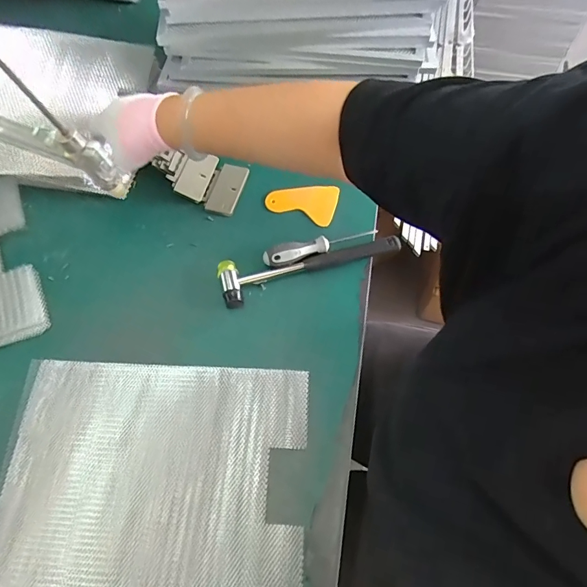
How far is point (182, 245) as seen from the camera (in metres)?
0.583

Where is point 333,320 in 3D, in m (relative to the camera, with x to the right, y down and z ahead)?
(0.052, 0.035, 0.537)

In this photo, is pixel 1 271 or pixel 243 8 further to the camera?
pixel 1 271

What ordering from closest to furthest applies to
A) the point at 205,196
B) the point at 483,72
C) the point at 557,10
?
the point at 205,196 → the point at 557,10 → the point at 483,72

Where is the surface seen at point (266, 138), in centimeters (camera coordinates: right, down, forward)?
(-2.8, -15.9, 42.6)

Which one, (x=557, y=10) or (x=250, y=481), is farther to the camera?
(x=557, y=10)

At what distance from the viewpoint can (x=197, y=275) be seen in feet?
1.875

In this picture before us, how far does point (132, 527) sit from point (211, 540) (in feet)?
0.282

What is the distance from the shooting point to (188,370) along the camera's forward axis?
19.73 inches

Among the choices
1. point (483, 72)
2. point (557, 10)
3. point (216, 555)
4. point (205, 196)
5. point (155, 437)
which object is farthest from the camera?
point (483, 72)

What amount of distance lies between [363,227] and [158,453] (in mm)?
388

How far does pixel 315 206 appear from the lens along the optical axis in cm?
58.2

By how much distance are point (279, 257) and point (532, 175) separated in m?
0.343

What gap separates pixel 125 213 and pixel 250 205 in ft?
0.588

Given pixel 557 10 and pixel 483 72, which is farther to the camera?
pixel 483 72

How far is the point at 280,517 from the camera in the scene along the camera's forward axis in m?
0.441

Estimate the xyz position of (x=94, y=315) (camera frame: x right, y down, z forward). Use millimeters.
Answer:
(-263, 30, 550)

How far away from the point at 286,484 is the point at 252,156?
36.0 cm

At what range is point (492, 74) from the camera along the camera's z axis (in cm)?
150.5

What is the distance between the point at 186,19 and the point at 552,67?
136.2cm

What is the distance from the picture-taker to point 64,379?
0.499 metres

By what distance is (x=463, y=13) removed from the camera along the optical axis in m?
1.071

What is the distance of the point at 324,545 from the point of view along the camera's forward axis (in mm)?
432
